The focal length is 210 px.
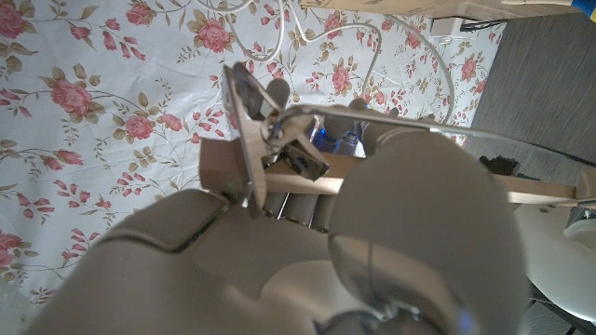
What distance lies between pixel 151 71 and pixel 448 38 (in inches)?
34.88

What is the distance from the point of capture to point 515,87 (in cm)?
147.4

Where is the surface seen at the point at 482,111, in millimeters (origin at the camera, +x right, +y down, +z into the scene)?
(1437, -467, 1644)

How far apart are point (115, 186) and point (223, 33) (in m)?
0.409

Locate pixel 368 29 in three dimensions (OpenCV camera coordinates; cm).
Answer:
(18.2, -37.1, 57.0)

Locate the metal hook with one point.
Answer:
(244, 122)

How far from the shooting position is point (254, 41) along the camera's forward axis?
0.470m

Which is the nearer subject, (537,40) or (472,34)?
(472,34)

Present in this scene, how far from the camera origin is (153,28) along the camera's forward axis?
0.396 metres

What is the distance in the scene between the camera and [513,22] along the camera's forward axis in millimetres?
1403

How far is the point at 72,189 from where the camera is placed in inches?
17.86

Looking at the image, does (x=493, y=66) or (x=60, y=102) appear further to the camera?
(x=493, y=66)

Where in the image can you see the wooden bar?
(280, 177)

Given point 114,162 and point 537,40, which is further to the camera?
point 537,40

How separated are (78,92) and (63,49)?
6.6 cm

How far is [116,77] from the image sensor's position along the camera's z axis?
40.6cm

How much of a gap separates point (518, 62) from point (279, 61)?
1870 millimetres

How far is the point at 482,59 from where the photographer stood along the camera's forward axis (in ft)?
2.596

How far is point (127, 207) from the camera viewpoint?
0.515m
